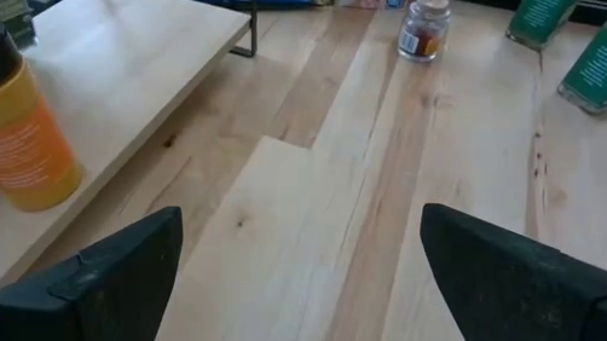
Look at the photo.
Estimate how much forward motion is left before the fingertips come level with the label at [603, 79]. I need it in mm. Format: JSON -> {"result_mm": 243}
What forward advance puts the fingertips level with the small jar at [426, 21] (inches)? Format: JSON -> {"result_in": 12.3}
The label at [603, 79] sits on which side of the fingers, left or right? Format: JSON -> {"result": "right"}
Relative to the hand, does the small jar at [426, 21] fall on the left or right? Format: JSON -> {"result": "right"}
